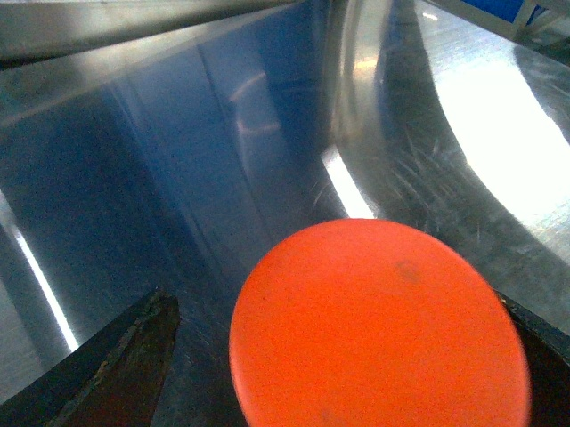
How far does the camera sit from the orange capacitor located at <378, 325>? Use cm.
roughly 6.6 cm
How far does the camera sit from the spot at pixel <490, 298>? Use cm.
roughly 7.0 cm
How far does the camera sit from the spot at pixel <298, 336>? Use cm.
roughly 6.7 cm
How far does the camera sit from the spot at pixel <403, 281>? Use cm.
roughly 7.0 cm
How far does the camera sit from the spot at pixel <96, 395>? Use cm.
roughly 6.4 cm
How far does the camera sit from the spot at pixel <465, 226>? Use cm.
roughly 17.5 cm
